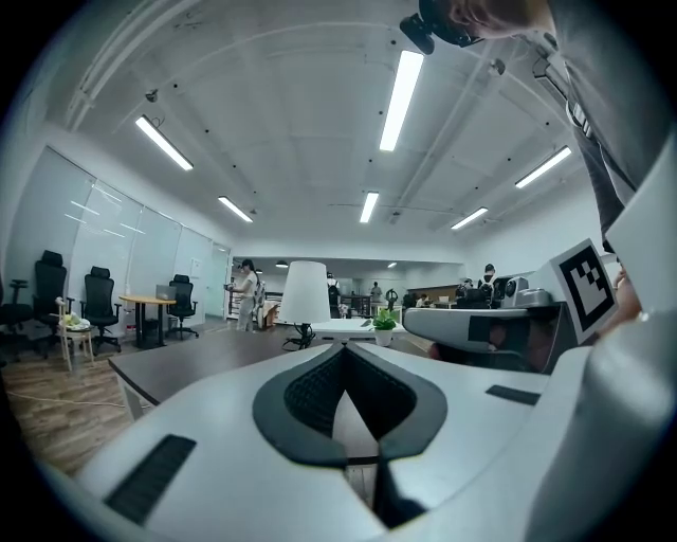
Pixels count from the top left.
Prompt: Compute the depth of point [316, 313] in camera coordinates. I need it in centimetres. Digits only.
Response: 47.5

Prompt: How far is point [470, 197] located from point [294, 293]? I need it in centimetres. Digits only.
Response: 516.3

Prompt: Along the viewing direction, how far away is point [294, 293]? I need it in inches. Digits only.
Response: 18.8

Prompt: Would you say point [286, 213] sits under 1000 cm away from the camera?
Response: Yep.

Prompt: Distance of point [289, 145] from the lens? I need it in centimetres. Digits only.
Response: 266.2

